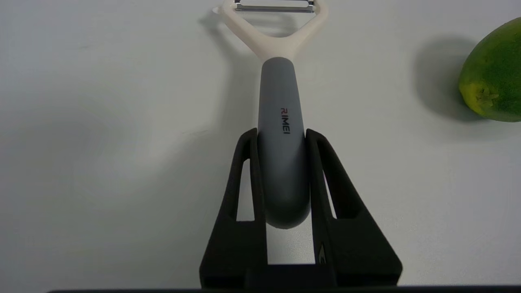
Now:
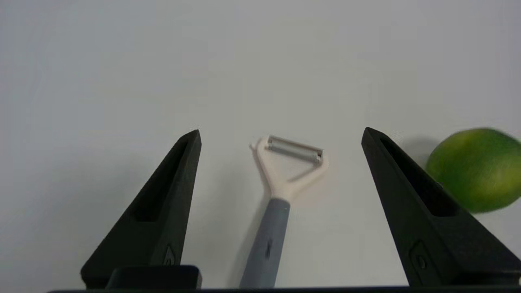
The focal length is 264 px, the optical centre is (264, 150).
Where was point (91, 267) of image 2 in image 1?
on the gripper
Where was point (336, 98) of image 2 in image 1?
out of view
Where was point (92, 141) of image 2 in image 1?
out of view
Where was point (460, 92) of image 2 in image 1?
out of view
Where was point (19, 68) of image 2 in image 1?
out of view
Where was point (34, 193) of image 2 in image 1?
out of view
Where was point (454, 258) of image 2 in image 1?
on the gripper
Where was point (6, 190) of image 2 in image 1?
out of view
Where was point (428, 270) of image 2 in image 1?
on the gripper
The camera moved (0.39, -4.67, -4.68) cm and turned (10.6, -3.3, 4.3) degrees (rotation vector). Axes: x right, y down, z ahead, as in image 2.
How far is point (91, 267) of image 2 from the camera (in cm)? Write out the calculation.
In image 1: it moves with the camera, so can't triangulate
Depth ≈ 6.0 cm
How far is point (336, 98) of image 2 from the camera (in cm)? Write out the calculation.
In image 1: out of view, so can't triangulate
Depth ≈ 28.3 cm
